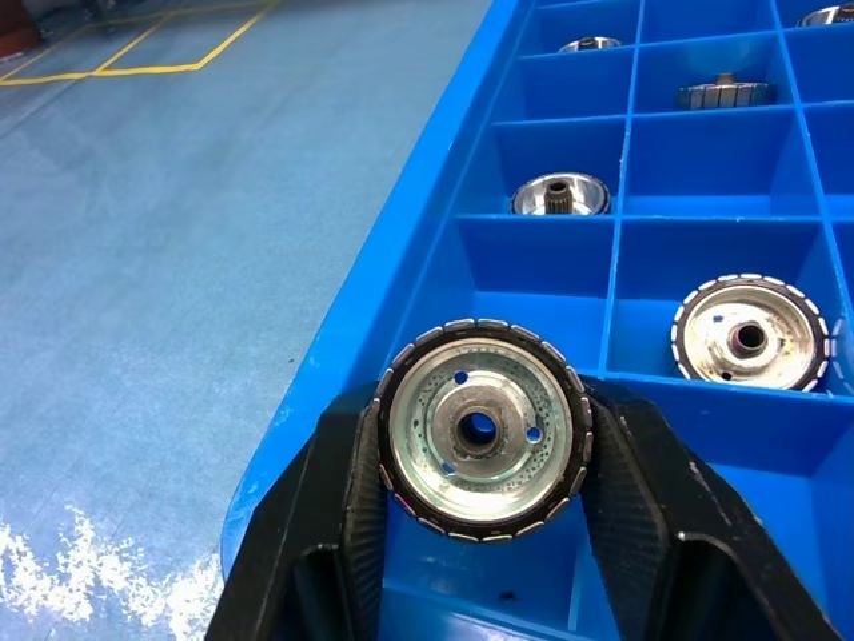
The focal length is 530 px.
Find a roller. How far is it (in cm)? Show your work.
Pixel: (485, 428)
Opposite edges: (483, 321), (483, 541)
Size in the image = 541 - 321 = 220 px
Actual size ≈ 3.7 cm
Depth = focal length · actual size / size in the image = 530 · 3.7 / 220 = 8.9 cm
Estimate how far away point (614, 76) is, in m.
0.231
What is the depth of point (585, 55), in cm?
23.0
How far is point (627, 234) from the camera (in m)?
0.180
